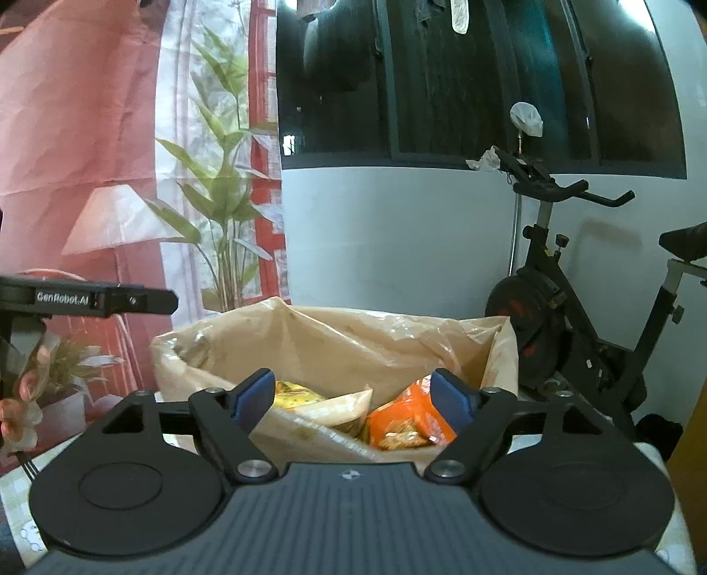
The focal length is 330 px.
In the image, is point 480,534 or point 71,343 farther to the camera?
point 71,343

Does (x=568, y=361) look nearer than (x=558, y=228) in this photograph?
Yes

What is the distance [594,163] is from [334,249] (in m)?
1.234

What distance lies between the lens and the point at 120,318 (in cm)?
54.0

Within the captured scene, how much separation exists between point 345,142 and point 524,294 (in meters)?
0.999

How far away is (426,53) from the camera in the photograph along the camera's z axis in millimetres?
1375

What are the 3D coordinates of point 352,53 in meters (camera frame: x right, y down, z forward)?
(0.006, -1.135, 1.265)

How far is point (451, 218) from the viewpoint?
1394 mm

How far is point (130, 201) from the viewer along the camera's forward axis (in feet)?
1.737

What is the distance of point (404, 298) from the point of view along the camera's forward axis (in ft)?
4.574

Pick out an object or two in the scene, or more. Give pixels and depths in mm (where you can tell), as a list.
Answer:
- pale clear pouch [336, 409]
- yellow packet [294, 393]
- crumpled translucent plastic bag [336, 340]: 382 mm
- orange snack packet [404, 423]: 253 mm

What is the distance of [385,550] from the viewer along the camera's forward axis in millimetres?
37

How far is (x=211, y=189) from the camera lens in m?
0.699

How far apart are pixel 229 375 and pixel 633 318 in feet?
4.329

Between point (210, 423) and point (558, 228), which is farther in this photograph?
point (558, 228)

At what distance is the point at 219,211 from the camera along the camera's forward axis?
0.726m

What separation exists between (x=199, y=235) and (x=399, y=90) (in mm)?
1216

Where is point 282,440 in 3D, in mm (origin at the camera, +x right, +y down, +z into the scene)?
(-39, 84, 171)
